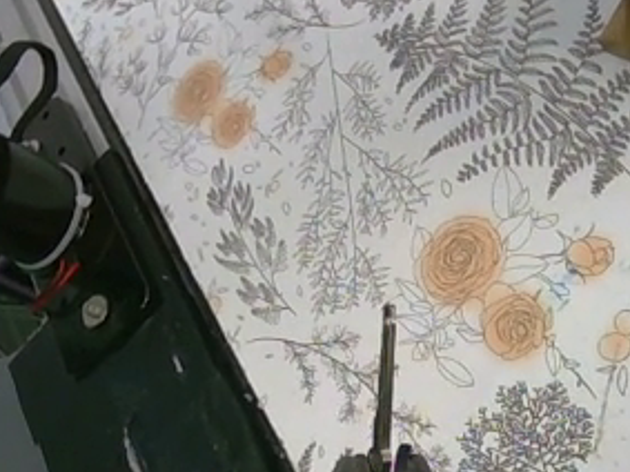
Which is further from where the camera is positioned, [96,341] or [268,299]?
[96,341]

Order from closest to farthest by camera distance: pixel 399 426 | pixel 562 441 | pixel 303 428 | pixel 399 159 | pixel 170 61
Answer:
pixel 562 441
pixel 399 426
pixel 303 428
pixel 399 159
pixel 170 61

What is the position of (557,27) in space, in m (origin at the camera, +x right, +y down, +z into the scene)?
(0.104, -0.088, 0.382)

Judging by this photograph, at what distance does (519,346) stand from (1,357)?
341mm

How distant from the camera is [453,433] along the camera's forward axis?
0.336 m

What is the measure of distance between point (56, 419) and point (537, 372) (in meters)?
0.283

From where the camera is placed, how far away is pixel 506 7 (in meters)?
0.403

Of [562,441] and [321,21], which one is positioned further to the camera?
[321,21]

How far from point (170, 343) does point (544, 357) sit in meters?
0.209

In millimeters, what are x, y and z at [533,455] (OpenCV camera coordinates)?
(81, 81, 312)

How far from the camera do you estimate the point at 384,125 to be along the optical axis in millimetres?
421

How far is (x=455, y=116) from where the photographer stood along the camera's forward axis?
0.397 meters

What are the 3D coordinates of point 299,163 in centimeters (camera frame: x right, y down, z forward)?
(-0.7, -3.5, 44.6)

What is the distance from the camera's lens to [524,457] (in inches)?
12.35

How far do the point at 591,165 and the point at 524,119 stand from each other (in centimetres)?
4.1

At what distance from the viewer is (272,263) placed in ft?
1.412

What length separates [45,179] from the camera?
500mm

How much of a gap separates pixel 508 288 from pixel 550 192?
43mm

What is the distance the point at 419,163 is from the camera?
39.9 centimetres

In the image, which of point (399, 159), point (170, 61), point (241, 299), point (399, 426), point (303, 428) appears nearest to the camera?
point (399, 426)

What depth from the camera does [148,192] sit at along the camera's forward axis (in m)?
0.518

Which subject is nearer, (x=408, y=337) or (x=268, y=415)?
(x=408, y=337)

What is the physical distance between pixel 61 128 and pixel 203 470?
0.267m
